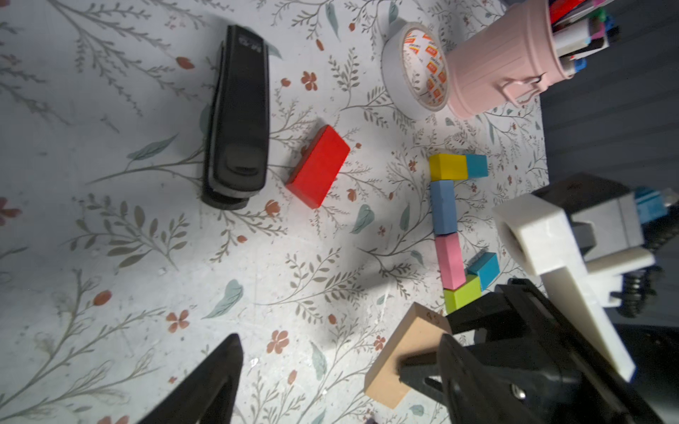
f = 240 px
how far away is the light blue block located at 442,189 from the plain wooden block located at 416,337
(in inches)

7.1 in

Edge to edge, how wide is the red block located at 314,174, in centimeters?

3.1 cm

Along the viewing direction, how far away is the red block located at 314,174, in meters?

0.185 m

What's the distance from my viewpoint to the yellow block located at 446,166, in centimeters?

28.9 cm

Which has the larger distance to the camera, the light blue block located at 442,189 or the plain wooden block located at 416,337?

the light blue block

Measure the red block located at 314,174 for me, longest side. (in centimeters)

6.1 cm

